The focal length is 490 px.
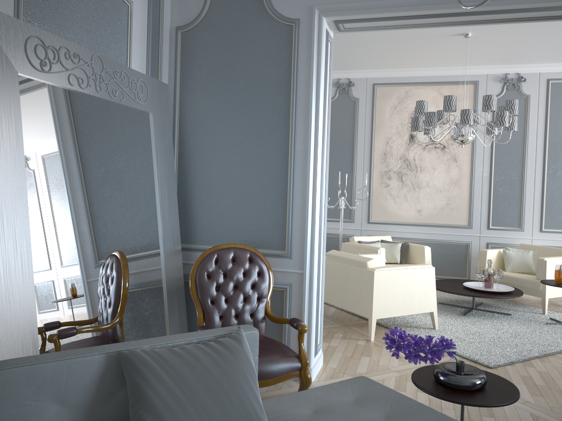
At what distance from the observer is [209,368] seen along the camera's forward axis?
1.43 meters

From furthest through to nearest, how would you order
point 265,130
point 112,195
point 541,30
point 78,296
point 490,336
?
point 541,30 > point 490,336 > point 265,130 > point 112,195 > point 78,296

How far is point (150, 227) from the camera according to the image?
108 inches

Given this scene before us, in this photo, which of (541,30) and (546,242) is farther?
(546,242)

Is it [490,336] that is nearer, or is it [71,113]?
[71,113]

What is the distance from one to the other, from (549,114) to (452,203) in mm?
1523

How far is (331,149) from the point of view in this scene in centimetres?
655

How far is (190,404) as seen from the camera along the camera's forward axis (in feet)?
4.42

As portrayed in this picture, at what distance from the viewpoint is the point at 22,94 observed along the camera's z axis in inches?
75.6

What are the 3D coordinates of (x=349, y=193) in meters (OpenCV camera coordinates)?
(0.91, -0.11, 6.49)

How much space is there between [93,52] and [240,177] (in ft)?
3.62

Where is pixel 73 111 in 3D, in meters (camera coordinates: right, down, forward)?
(-0.94, -0.41, 2.20)

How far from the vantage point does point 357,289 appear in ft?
13.1

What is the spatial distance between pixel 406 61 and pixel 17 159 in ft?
16.3

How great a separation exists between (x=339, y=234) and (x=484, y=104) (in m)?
2.75

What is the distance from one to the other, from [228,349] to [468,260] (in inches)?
206

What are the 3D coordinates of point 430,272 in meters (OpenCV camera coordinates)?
(1.26, 0.59, 4.11)

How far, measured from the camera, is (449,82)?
6112 mm

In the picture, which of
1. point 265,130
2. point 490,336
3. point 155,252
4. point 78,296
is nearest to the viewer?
point 78,296

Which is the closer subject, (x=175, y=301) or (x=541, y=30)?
(x=175, y=301)

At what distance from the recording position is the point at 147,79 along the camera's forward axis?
281 centimetres

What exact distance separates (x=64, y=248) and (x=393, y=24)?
225cm

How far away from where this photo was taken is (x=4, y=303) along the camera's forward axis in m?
1.74
